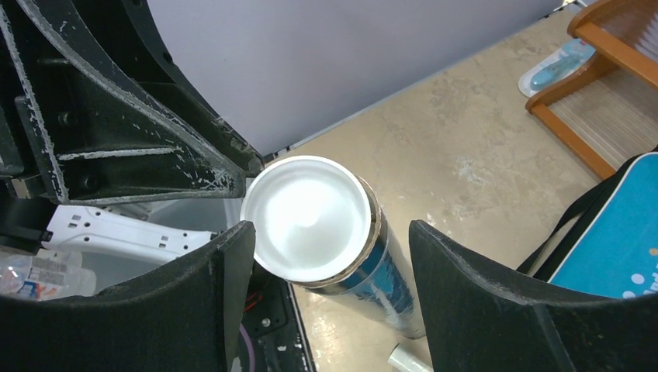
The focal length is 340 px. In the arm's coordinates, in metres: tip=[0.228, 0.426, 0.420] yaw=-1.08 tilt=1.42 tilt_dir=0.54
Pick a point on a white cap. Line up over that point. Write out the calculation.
White cap: at (306, 218)
Where the gripper would land: (347, 244)
Offset right in the picture ≈ -0.020 m
Offset up in the picture ≈ 0.014 m
Picture right, in the arm's axes = (cos(yaw), sin(yaw)) = (cos(-1.08), sin(-1.08)) = (0.471, -0.882)
Picture up, in the arm's axes = (-sin(yaw), cos(yaw)) = (0.882, 0.471)
Move = offset right × picture right + offset up × picture up = -0.020 × (0.471, -0.882) + 0.014 × (0.882, 0.471) = (0.003, 0.024) m
New position = tip + move = (0.228, 0.426) + (0.003, 0.024) = (0.231, 0.450) m
Length of the move = √(0.003² + 0.024²) = 0.024 m
Already lined up (within 0.02 m)? 0.024 ≥ 0.02, so no
